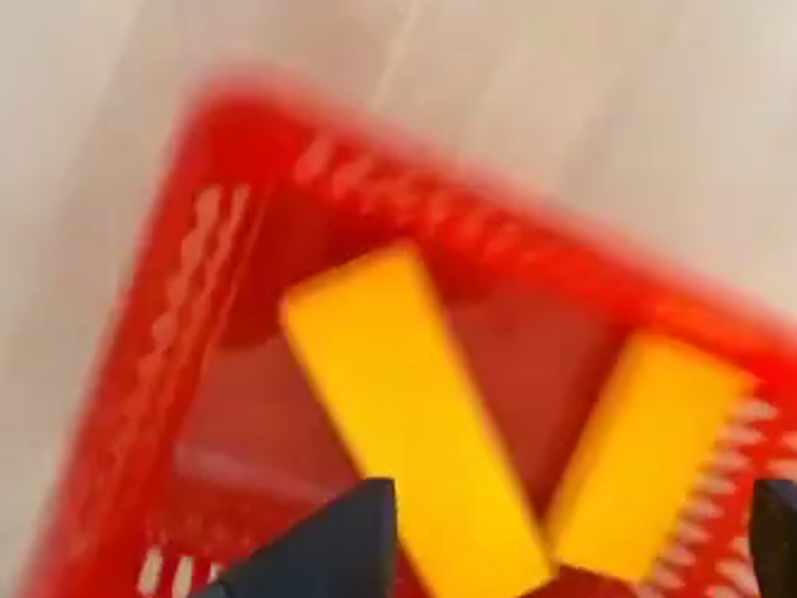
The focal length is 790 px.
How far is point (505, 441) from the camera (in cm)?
20.8
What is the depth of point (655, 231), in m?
0.21
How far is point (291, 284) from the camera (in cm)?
18.1
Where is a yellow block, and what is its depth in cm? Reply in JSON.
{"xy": [672, 388], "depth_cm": 19.0}
